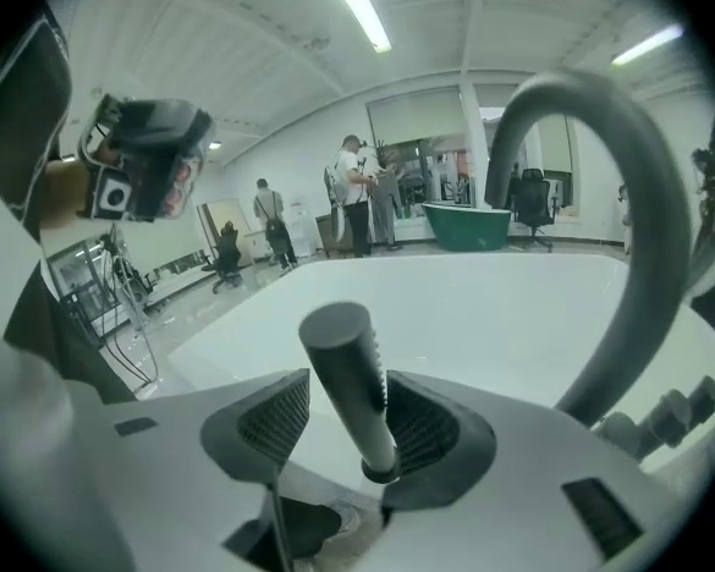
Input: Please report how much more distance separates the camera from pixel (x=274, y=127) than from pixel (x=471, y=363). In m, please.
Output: Approximately 1.89 m
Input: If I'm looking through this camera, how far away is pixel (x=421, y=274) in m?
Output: Approximately 0.63 m
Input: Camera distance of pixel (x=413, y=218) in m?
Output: Approximately 2.86 m
